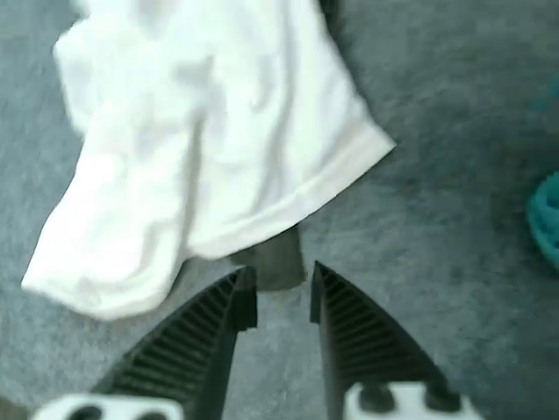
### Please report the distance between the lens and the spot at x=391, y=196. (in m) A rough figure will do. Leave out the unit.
0.25

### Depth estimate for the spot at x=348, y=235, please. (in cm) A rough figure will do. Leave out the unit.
26

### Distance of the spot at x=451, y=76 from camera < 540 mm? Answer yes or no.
yes

